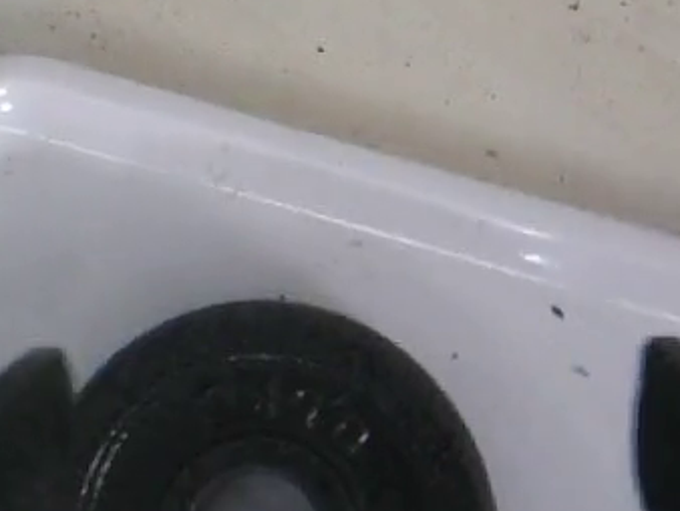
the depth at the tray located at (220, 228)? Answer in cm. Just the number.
21.9
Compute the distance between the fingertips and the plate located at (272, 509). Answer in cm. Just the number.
9.4
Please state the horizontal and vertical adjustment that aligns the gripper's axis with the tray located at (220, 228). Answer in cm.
left 3.1; down 2.0
